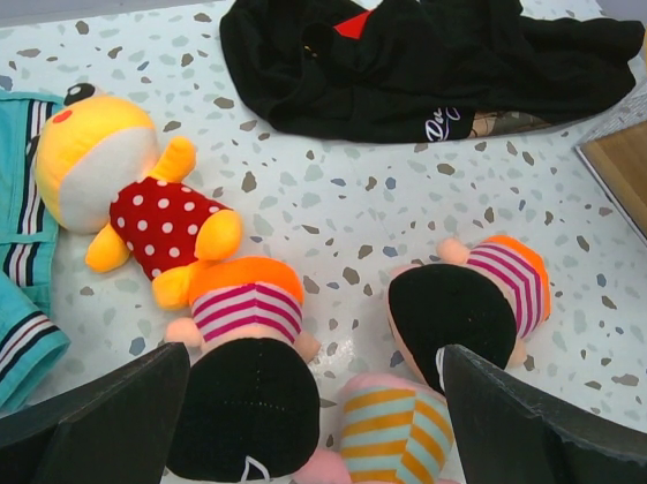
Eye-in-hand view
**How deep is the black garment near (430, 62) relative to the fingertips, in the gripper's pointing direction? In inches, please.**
16.7 inches.

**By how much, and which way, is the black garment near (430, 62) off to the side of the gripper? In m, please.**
Right: 0.112 meters.

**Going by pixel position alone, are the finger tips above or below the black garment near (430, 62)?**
Below.

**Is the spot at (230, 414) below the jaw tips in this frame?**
Yes.

